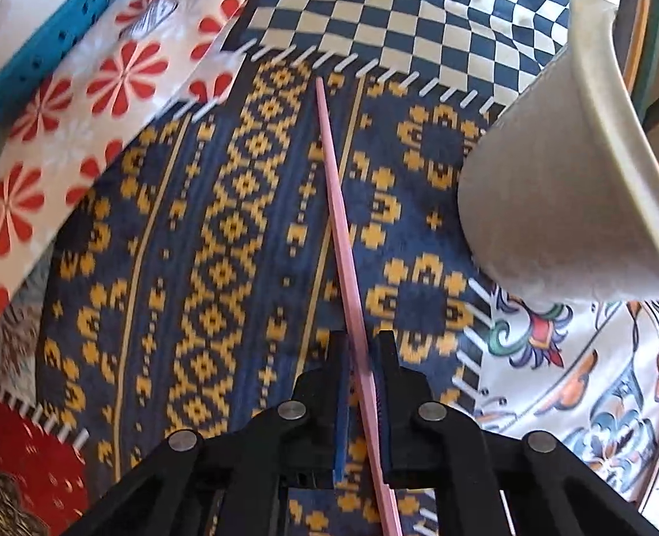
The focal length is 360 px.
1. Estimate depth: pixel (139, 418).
115 mm
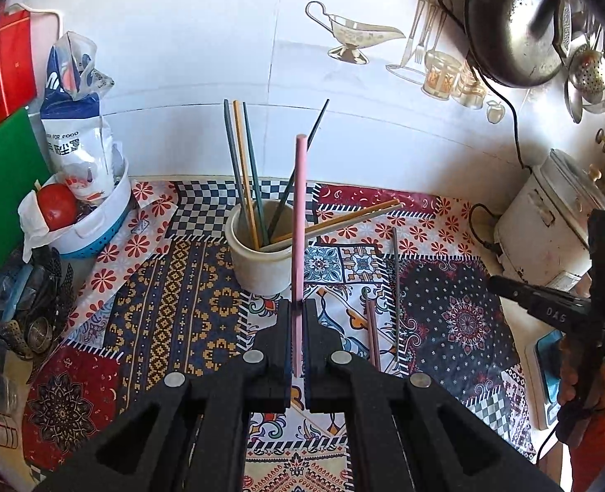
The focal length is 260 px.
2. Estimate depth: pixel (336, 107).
319 mm
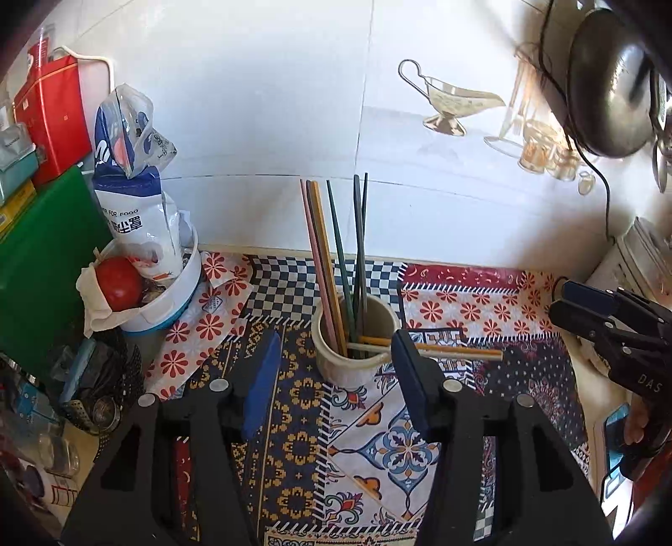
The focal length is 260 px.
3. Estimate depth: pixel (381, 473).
224 mm
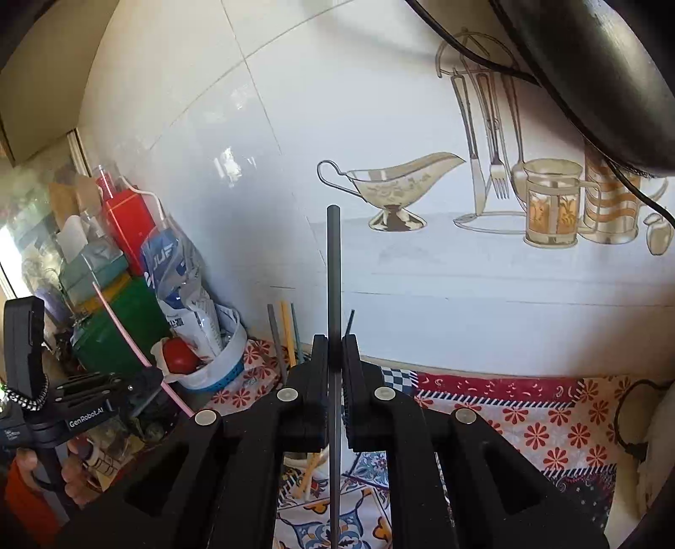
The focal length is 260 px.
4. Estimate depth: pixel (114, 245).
430 mm
